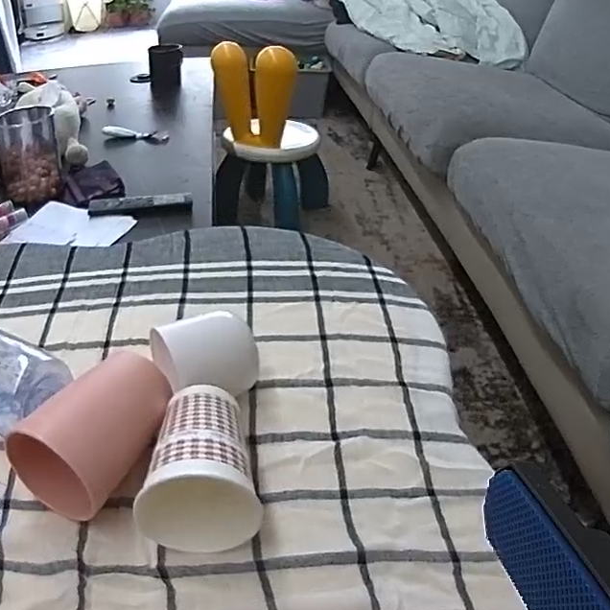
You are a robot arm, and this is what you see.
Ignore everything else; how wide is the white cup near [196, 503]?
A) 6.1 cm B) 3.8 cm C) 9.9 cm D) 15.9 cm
A

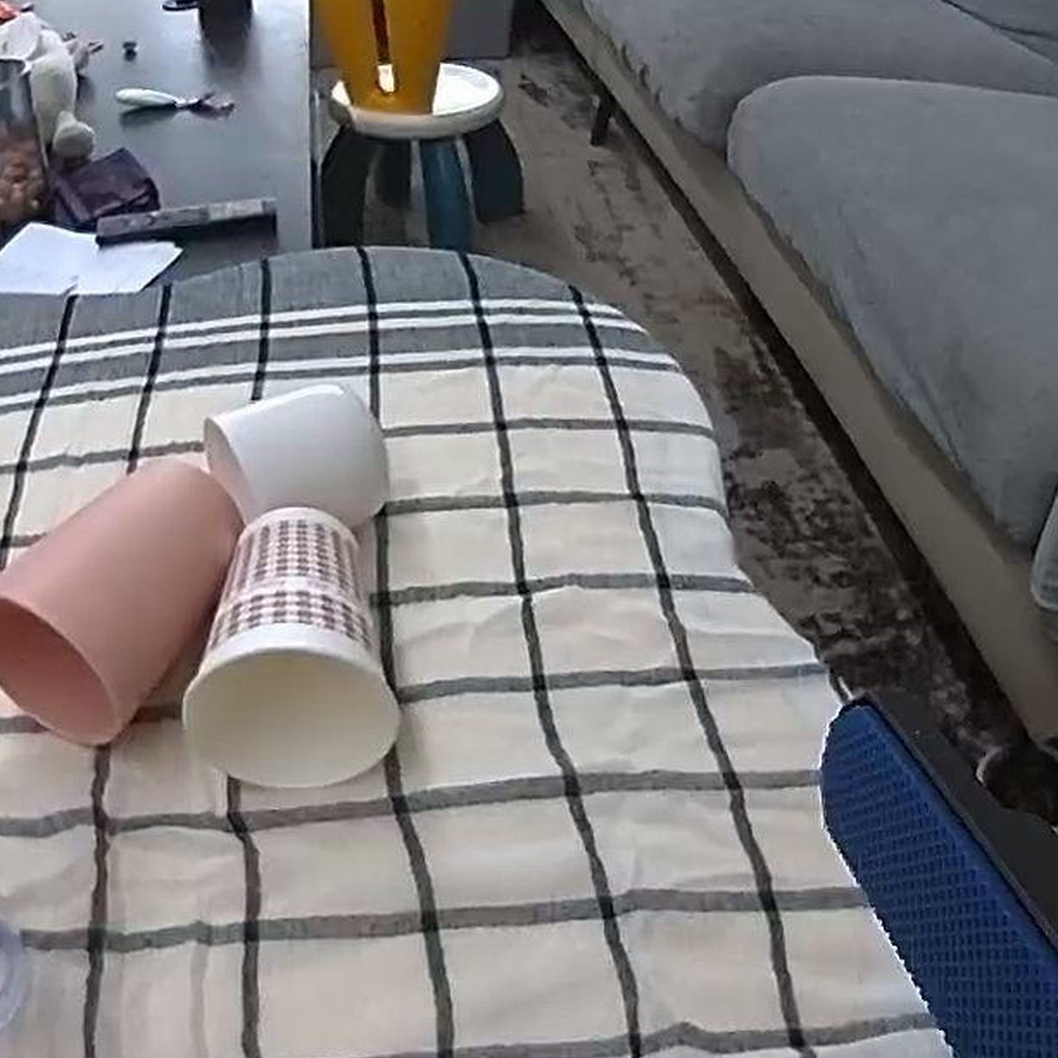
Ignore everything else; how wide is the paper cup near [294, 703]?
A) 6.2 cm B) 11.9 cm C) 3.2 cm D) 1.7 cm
A

